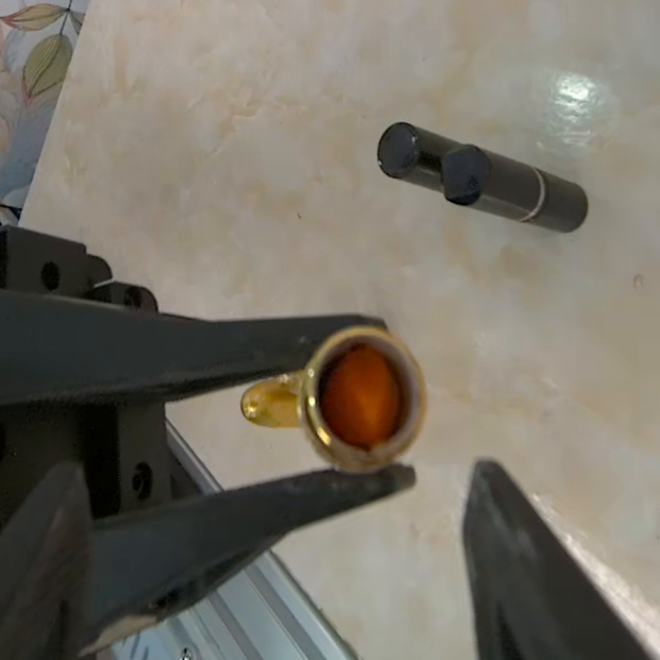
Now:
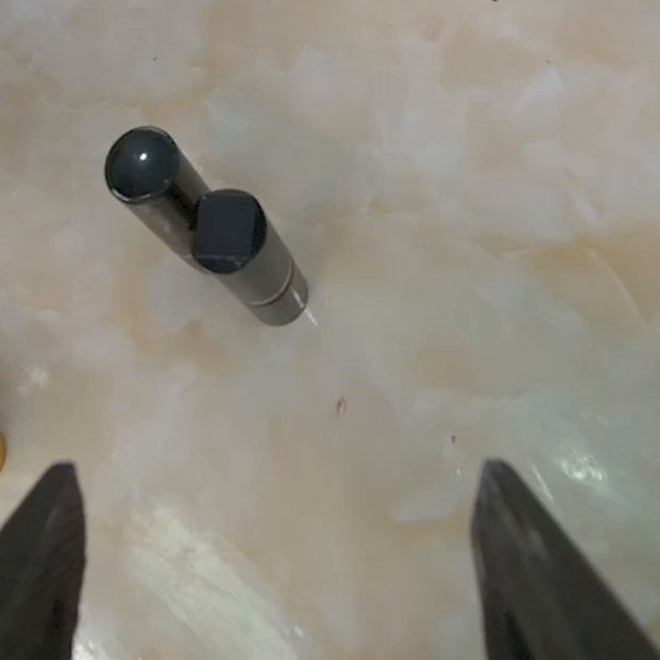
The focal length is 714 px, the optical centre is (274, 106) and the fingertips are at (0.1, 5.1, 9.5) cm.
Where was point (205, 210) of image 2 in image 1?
[445, 165]
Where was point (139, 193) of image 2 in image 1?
[399, 169]
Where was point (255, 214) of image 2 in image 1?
[479, 158]
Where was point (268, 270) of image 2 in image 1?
[523, 192]
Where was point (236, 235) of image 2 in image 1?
[461, 176]
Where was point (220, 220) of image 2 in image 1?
[452, 168]
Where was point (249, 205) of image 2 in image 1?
[473, 154]
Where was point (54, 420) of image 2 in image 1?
[433, 340]
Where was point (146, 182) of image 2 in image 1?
[402, 159]
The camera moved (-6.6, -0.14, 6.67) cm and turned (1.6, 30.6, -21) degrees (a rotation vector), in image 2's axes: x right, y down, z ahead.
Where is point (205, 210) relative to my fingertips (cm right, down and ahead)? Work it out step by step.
Match in image 1: (445, 165)
Lens distortion: small
Corrected for the turn = (445, 165) rotated by (-1.6, -30.6, 21) degrees = (24, 174)
Disparity in x = 24 - 205 = -181 px
Pixels from centre = 24 - 274 = -250 px
Depth = (focal length * move right - pixels from centre * move ahead) / disparity = (714 * (-6.6) - (-250) * 6.67) / (-181) = (-4712.4 - (-1667.5)) / (-181) = -3044.9 / (-181) = 16.8 cm
Right of the camera = (x - centre x) * depth / focal length = (205 - 274) * 16.8 / 714 = -1.6 cm
Down from the camera = (y - centre y) * depth / focal length = (210 - 106) * 16.8 / 714 = 2.4 cm
From the fingertips = (right, down, depth) - fingertips = (-1.6, 2.4, 16.8) - (0.1, 5.1, 9.5) = (-1.7, -2.7, 7.3) cm
Is that point where the fingertips would close? no
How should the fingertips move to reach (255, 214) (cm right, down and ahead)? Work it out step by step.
Match in image 1: (479, 158)
Lens distortion: small
Corrected for the turn = (479, 158) rotated by (-1.6, -30.6, 21) degrees = (60, 178)
Disparity in x = 60 - 255 = -195 px
Pixels from centre = 60 - 274 = -214 px
Depth = (focal length * move right - pixels from centre * move ahead) / disparity = (714 * (-6.6) - (-214) * 6.67) / (-195) = (-4712.4 - (-1427.38)) / (-195) = -3285.02 / (-195) = 16.8 cm
Right of the camera ≈ -0.5 cm
Down from the camera ≈ 2.4 cm
From the fingertips = (right, down, depth) - fingertips = (-0.5, 2.4, 16.8) - (0.1, 5.1, 9.5) = (-0.6, -2.7, 7.3) cm
Is that point where the fingertips would close? no
